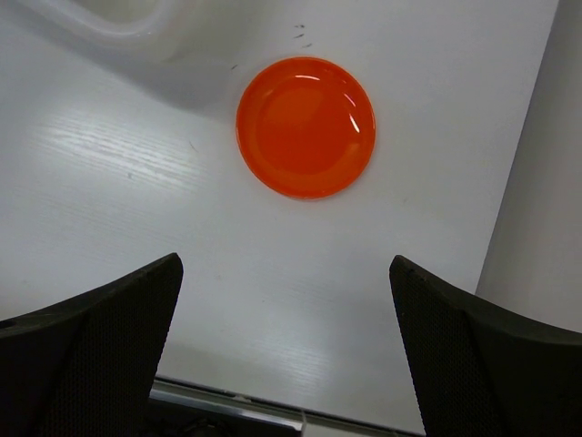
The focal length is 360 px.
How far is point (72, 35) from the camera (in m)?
0.359
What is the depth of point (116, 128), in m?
0.367
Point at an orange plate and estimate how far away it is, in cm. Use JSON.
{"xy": [306, 127], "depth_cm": 38.8}
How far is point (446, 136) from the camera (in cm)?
41.6
